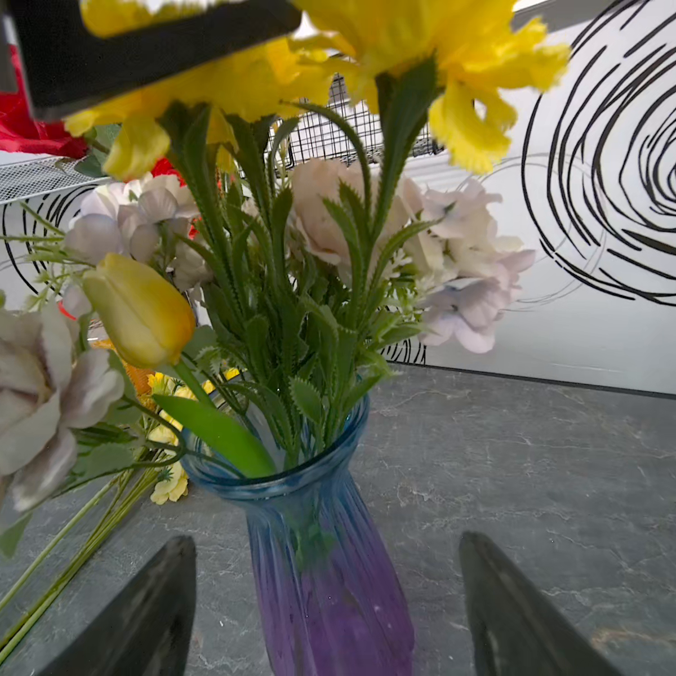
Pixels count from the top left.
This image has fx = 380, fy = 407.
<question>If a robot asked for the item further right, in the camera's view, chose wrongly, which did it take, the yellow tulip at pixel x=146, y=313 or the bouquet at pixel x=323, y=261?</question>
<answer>the yellow tulip</answer>
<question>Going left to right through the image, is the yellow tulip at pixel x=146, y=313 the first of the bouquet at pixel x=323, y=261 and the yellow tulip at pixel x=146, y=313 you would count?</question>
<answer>yes</answer>
